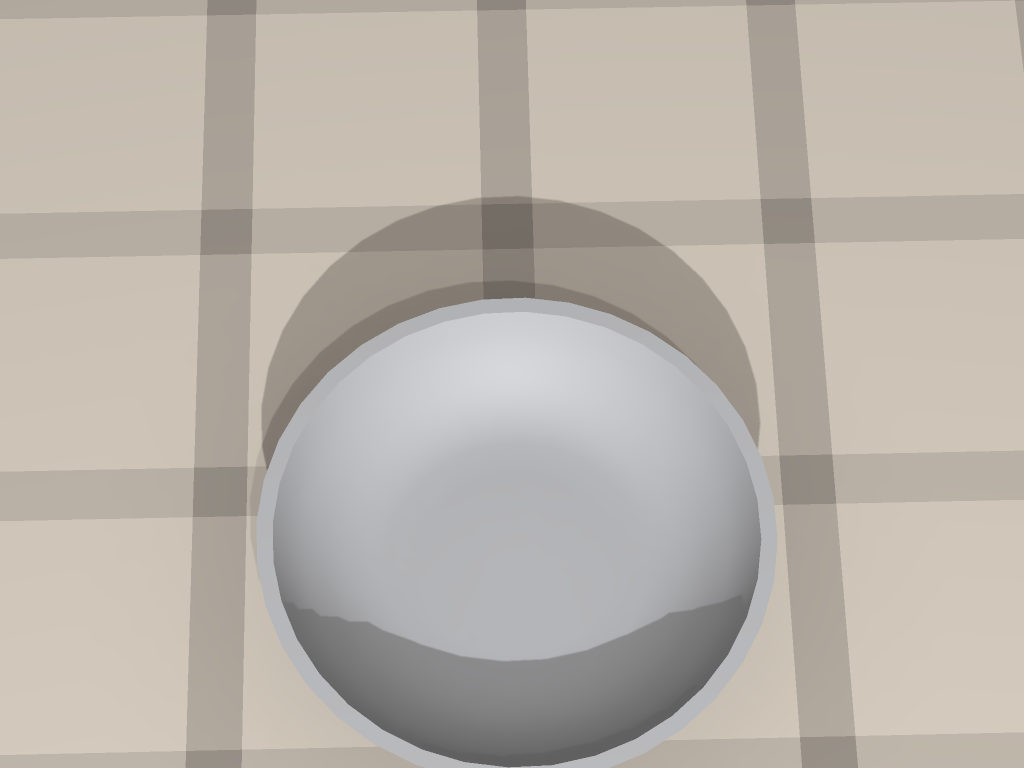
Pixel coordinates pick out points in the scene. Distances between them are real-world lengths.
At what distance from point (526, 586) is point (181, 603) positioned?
6.5 centimetres

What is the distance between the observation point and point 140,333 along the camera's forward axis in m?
0.52

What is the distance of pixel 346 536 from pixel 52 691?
0.06 metres

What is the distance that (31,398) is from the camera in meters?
0.51

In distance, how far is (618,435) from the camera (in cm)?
50.4

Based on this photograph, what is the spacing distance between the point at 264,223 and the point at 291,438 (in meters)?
0.06

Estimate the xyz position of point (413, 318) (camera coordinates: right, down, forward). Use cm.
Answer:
(-1.9, -1.2, 49.9)

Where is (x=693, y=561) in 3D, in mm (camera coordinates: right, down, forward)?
(34, 33, 493)

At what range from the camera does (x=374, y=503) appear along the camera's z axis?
0.50 m

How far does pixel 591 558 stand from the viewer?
496 millimetres

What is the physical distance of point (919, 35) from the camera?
55.0 cm

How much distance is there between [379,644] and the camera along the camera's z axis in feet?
1.60

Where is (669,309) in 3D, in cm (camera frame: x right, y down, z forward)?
(3.1, -1.5, 52.3)

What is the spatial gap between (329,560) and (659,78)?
0.421ft

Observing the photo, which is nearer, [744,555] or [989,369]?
[744,555]

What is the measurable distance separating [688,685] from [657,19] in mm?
152

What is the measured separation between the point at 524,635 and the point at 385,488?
39 millimetres

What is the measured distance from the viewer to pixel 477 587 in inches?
19.43

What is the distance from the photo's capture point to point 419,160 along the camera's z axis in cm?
53.7
